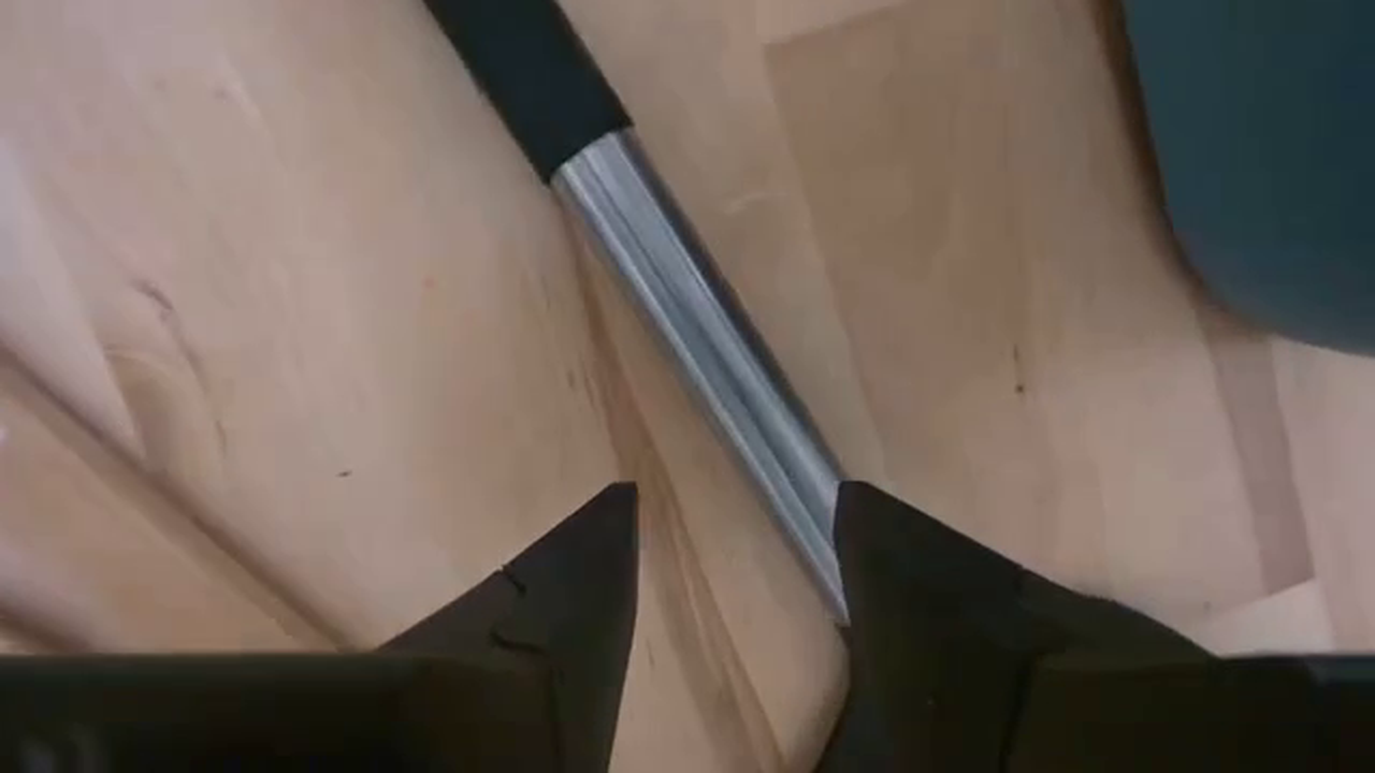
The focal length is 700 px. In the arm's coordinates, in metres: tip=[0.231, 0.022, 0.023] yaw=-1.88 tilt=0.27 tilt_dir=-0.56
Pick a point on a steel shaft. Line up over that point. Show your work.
Steel shaft: pixel (699, 342)
Where the gripper would land: (722, 467)
Offset right in the picture: about -0.005 m
Offset up in the picture: about 0.025 m
Picture right, in the arm's axes = (cos(yaw), sin(yaw)) = (cos(-1.88), sin(-1.88)) = (-0.304, -0.953)
Picture up, in the arm's axes = (-sin(yaw), cos(yaw)) = (0.953, -0.304)
Move = offset right * picture right + offset up * picture up = -0.005 * (-0.304, -0.953) + 0.025 * (0.953, -0.304) = (0.025, -0.003) m
New position = tip + move = (0.231, 0.022) + (0.025, -0.003) = (0.256, 0.019) m
Distance to move = sqrt(0.025^2 + (-0.003)^2) = 0.025 m
Already lined up (within 0.02 m)? 0.025 >= 0.02, so no
